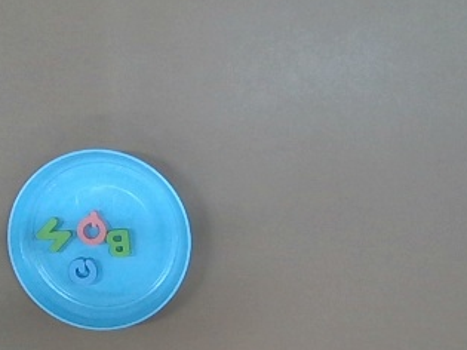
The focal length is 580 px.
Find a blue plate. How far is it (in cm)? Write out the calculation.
Pixel: (100, 224)
Opposite edges: (8, 239), (190, 239)
Span in the image = 190 - 8 = 182 px
True span ≈ 19.7 cm
Depth = focal length · true span / span in the image = 580 · 19.7 / 182 = 62.8 cm
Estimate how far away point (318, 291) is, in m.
0.645
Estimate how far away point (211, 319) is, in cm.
65.3
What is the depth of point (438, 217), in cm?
62.8
